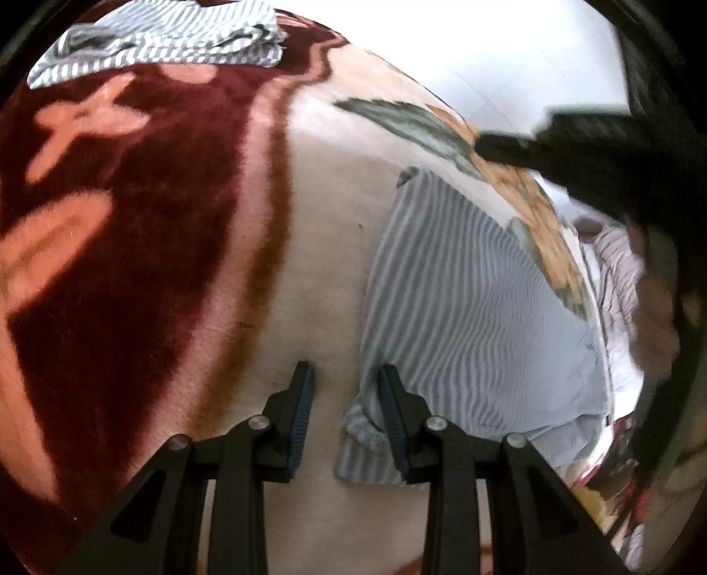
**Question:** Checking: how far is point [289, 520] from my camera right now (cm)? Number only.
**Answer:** 8.2

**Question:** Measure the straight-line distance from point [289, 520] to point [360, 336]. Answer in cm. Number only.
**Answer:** 8.9

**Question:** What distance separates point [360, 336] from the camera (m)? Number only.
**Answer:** 0.124

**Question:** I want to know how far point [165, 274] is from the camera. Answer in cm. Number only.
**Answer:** 9.1

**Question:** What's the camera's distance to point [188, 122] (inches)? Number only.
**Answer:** 4.3

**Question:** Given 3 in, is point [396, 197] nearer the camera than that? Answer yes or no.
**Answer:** No.

